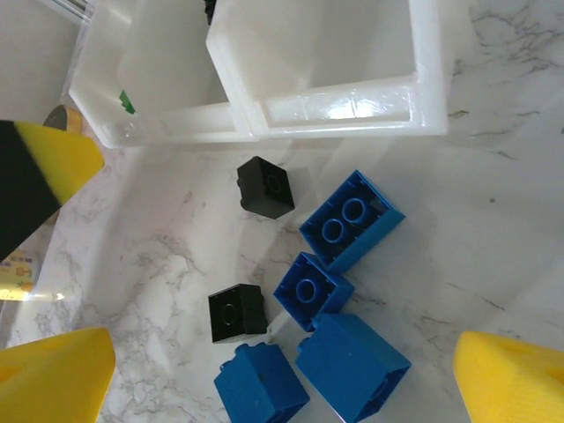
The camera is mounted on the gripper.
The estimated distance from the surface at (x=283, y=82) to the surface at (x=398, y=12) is 8.4 centimetres.
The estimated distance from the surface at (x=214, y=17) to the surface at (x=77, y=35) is 63.5 centimetres.
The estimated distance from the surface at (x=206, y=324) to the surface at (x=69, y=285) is 27.1 centimetres.
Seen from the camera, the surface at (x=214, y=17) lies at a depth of 20.1 centimetres.
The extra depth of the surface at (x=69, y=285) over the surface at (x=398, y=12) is 21.7 centimetres.
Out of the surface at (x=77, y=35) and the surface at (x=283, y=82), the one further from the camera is the surface at (x=77, y=35).
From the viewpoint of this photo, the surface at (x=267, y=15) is 21.2 centimetres away.
